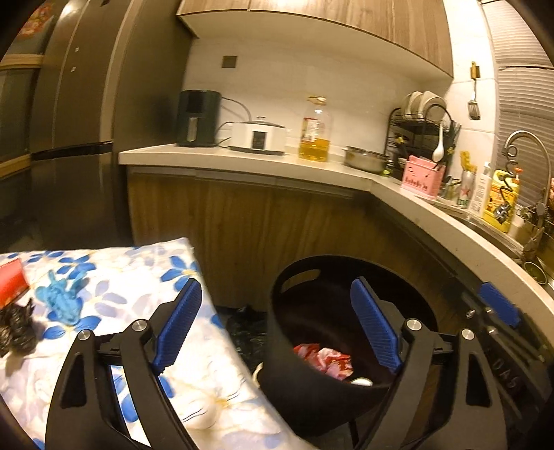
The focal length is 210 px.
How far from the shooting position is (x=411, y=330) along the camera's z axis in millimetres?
63

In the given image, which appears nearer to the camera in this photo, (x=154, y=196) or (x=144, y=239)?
(x=154, y=196)

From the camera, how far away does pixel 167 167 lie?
0.706 metres

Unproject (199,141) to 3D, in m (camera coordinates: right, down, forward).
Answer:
(-0.370, -0.415, 0.941)

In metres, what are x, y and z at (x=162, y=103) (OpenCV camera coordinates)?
(-0.595, -0.650, 0.877)

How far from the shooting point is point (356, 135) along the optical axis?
118.4cm

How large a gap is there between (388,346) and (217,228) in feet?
2.587

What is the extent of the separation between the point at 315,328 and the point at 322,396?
222 millimetres

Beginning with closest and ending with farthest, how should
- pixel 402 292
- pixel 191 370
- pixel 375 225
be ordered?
pixel 191 370 < pixel 402 292 < pixel 375 225

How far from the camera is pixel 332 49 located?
3.109 ft

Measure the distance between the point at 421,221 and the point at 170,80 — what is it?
1.290 metres

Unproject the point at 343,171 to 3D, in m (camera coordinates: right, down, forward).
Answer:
(0.254, -0.205, 0.752)

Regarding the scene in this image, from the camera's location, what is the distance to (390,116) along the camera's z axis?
1.121 m

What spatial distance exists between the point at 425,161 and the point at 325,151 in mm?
515

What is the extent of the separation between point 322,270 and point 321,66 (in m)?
1.260

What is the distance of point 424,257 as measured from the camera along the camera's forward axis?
42.7 cm

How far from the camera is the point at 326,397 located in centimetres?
15.0

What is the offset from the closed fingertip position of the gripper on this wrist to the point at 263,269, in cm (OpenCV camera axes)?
(-5.0, 14.4, 75.5)

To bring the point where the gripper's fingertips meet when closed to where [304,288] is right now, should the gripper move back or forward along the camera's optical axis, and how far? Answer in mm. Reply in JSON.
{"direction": "forward", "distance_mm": 202}

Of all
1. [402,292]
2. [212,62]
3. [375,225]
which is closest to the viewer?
[402,292]

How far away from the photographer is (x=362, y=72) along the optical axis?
3.326ft

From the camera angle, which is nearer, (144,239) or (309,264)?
(309,264)

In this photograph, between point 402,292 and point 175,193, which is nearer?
point 402,292

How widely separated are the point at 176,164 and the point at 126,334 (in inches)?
29.48

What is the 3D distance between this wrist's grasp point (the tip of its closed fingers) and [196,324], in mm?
195

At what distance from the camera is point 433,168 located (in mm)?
588

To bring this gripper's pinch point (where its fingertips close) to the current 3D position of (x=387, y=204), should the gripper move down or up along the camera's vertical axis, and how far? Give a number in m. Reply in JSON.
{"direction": "up", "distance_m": 0.103}
